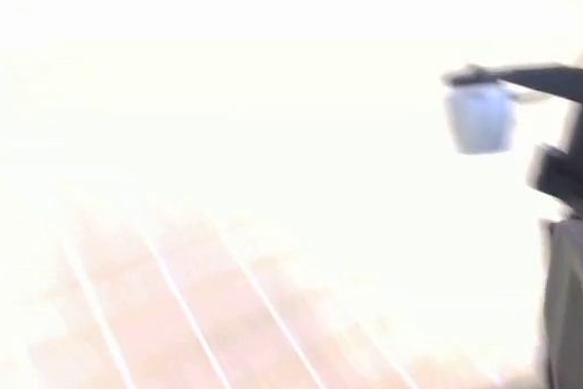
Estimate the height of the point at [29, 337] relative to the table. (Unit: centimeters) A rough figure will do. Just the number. 0
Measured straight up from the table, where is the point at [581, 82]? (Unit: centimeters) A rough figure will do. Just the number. 24
